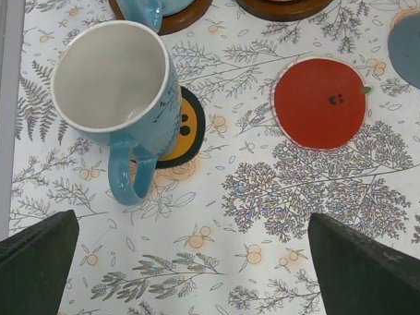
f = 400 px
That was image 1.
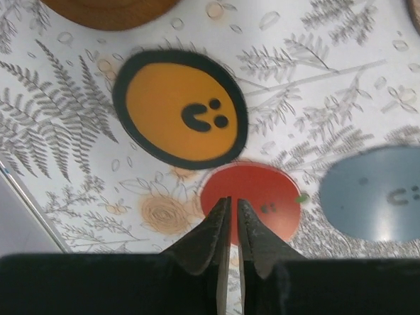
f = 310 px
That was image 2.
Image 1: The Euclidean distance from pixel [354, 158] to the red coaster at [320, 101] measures 0.06 m.
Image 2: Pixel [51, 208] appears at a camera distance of 0.29 m.
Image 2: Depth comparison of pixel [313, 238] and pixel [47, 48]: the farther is pixel [313, 238].
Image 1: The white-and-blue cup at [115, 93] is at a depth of 0.32 m.
